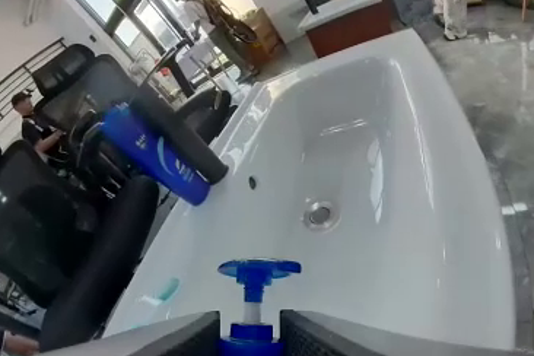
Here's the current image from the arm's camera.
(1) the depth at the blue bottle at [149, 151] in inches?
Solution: ~11.5 inches
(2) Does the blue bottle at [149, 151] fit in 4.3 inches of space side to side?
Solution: Yes
